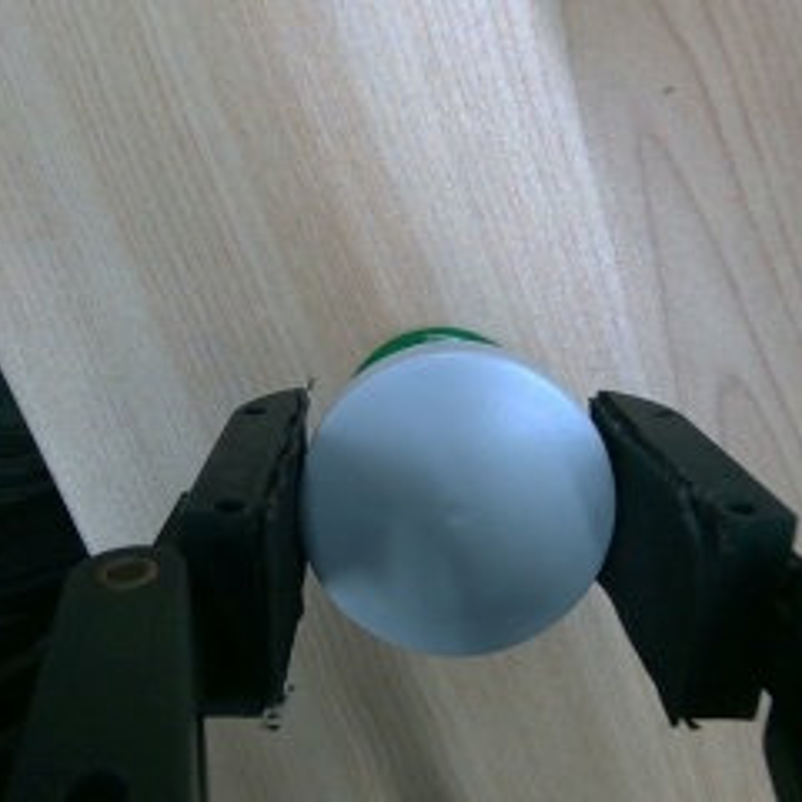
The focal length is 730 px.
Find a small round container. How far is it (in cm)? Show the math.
Pixel: (459, 476)
Edges: (318, 431), (596, 570)
Size in the image = sqrt((596 - 318)**2 + (570 - 431)**2) = 311 px
True size ~ 3.7 cm
Distance from the camera = focal length * true size / size in the image = 730 * 3.7 / 311 = 8.7 cm
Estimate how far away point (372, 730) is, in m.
0.157
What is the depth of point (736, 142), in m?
0.135
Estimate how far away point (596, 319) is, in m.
0.141
